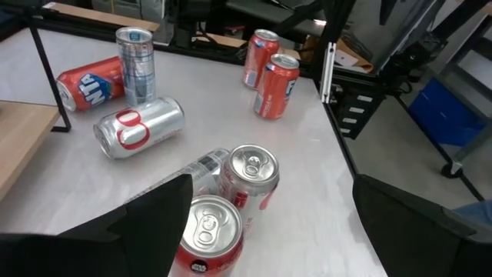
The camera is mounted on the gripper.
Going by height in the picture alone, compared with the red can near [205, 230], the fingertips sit higher.
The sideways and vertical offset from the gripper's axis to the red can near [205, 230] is 4 centimeters to the left and 8 centimeters down.
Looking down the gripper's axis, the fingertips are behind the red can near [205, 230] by 6 centimeters.
